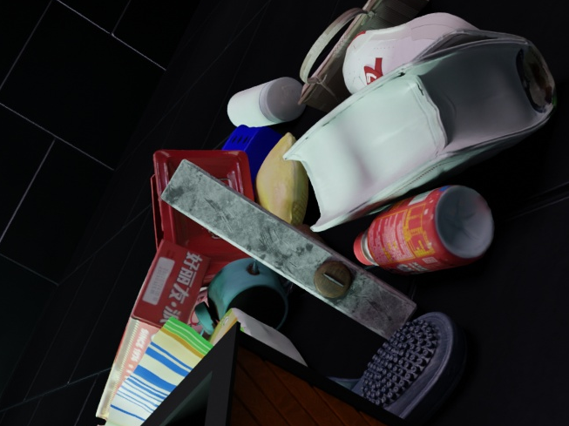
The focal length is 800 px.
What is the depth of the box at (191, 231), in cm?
101.7
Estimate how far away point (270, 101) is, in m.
1.27
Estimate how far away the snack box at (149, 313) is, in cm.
91.6
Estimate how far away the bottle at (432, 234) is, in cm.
64.9
